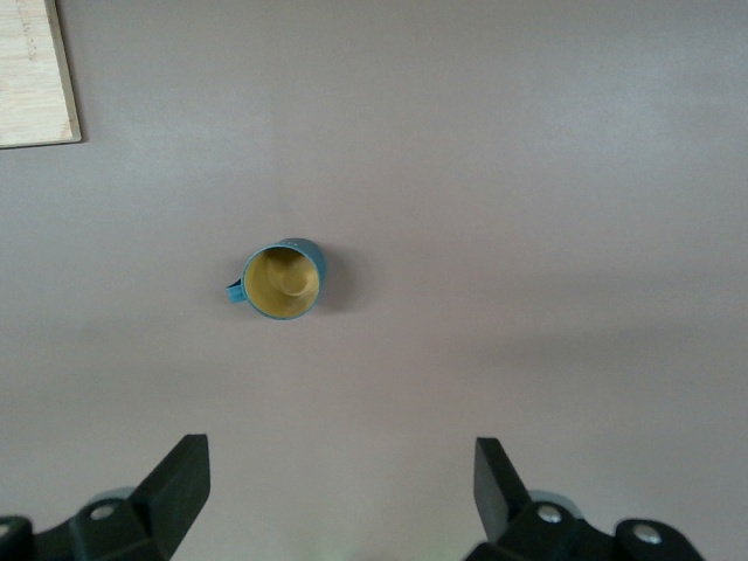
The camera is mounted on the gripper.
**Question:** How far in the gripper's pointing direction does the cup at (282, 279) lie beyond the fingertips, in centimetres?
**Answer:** 40.9 centimetres in the pointing direction.

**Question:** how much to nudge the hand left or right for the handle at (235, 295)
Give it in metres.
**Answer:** 0.141 metres to the left, roughly.

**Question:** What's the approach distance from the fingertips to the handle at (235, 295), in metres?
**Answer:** 0.335 metres ahead.

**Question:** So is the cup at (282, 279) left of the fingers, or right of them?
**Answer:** Easy: left.

